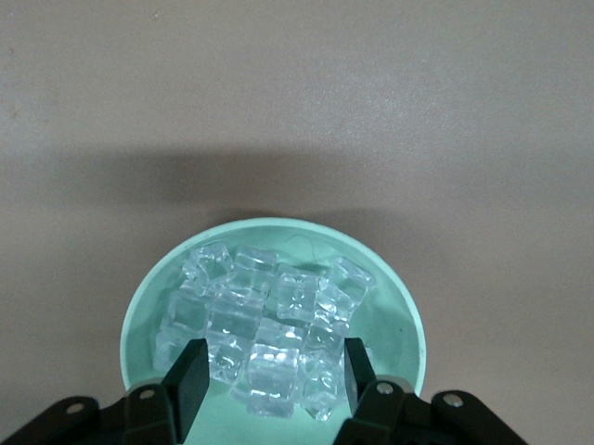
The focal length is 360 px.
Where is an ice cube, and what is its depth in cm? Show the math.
Pixel: (293, 289)
Endpoints: (290, 318), (296, 268)
Span in the image = √((296 - 290)² + (318 - 268)²) = 50 px
True span ≈ 2.7 cm
Depth = focal length · true span / span in the image = 360 · 2.7 / 50 = 19.4 cm
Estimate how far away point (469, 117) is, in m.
0.186
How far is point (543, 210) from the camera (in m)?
0.198
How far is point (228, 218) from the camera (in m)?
0.197
